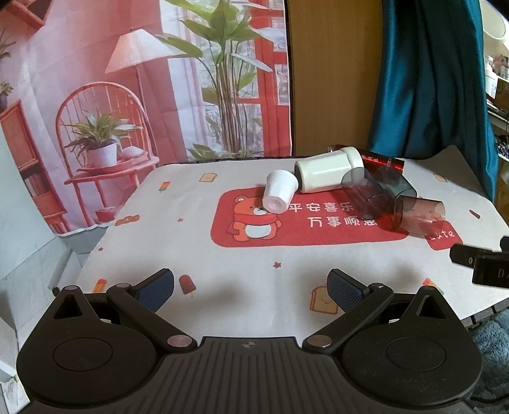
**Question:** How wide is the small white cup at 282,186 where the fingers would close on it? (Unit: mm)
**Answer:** 53 mm

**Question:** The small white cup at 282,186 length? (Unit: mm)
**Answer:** 83 mm

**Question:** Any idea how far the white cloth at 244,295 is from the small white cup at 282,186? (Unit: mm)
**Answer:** 207 mm

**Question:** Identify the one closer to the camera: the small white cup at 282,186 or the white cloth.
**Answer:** the white cloth

